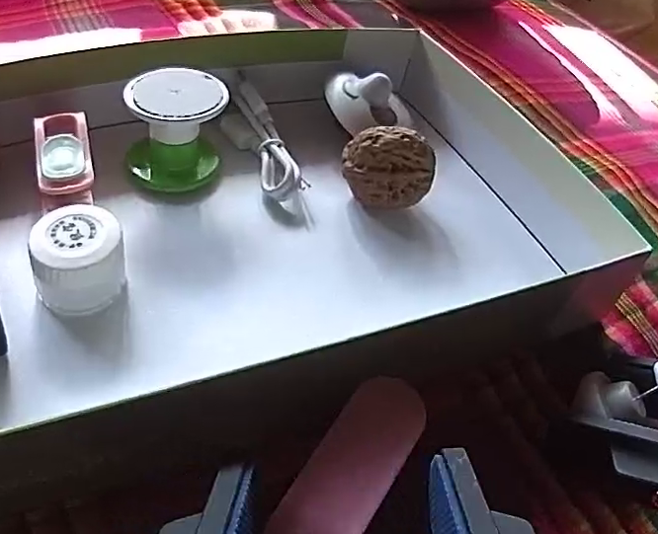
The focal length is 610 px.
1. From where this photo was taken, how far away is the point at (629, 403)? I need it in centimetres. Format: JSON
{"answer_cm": 14.9}
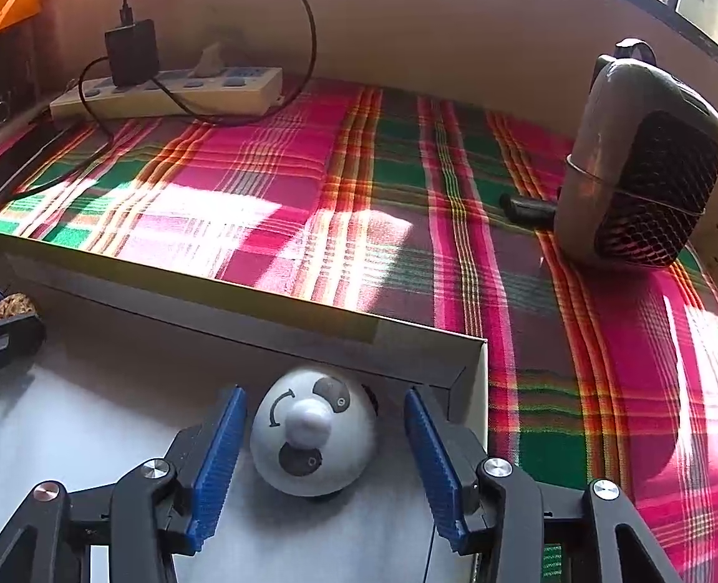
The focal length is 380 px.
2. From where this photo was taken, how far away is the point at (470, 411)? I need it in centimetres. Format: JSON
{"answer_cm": 11.9}
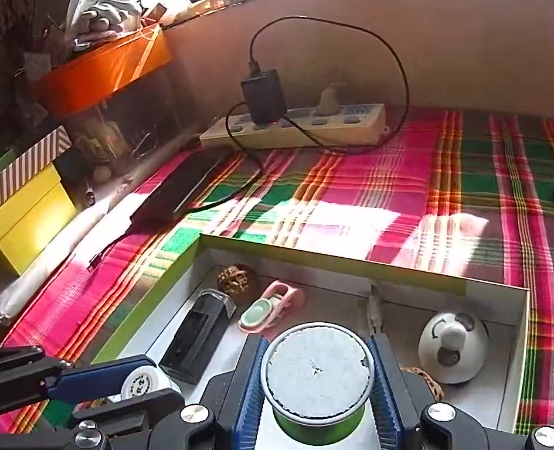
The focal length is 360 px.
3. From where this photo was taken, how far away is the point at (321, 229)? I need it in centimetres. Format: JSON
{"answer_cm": 30.3}
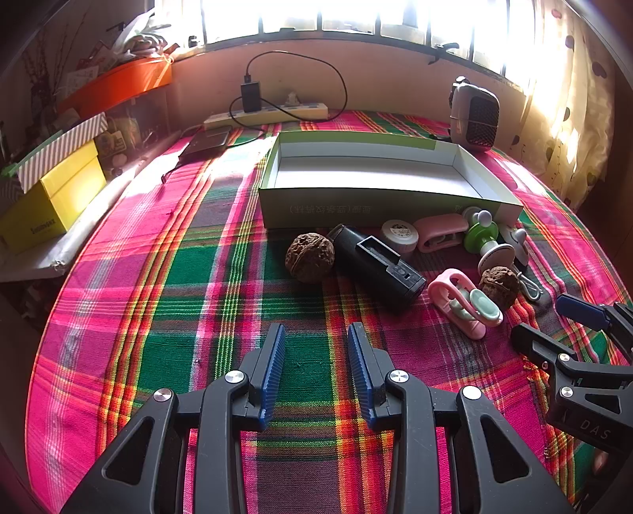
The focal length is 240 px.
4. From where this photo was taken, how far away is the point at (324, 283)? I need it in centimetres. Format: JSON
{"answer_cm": 15.4}
